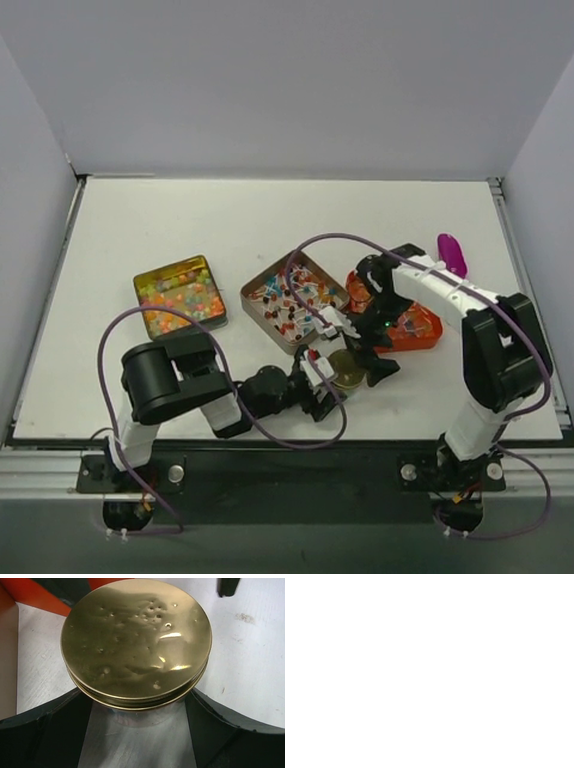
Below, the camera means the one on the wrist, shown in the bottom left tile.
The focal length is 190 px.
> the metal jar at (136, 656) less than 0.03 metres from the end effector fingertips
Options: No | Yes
No
